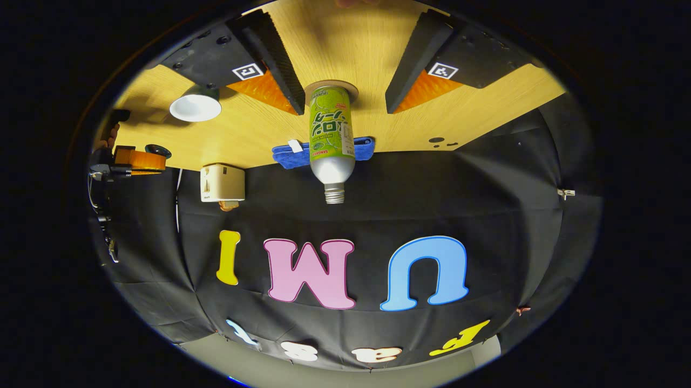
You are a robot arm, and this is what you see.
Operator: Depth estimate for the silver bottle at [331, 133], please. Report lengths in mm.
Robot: Seen from the camera, the silver bottle at [331, 133] lies at a depth of 214 millimetres.
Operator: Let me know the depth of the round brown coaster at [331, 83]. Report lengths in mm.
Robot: The round brown coaster at [331, 83] lies at roughly 220 millimetres from the camera.
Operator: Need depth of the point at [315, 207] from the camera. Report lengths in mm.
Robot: The point at [315, 207] appears at a camera distance of 610 millimetres.
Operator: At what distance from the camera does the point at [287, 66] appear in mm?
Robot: Measured from the camera, the point at [287, 66] is 81 millimetres away.
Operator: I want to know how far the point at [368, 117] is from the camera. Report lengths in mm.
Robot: The point at [368, 117] appears at a camera distance of 361 millimetres.
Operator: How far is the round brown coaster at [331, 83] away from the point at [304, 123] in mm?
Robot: Measured point to point, the round brown coaster at [331, 83] and the point at [304, 123] are 175 millimetres apart.
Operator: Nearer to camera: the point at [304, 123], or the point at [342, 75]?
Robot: Of the two, the point at [304, 123] and the point at [342, 75], the one nearest the camera is the point at [342, 75].
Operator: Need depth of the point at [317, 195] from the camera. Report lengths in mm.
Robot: Measured from the camera, the point at [317, 195] is 623 millimetres away.
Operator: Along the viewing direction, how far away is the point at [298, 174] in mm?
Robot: The distance from the camera to the point at [298, 174] is 661 millimetres.
